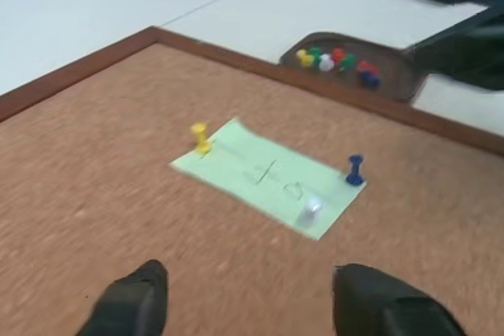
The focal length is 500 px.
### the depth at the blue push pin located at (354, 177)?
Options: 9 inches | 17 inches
9 inches

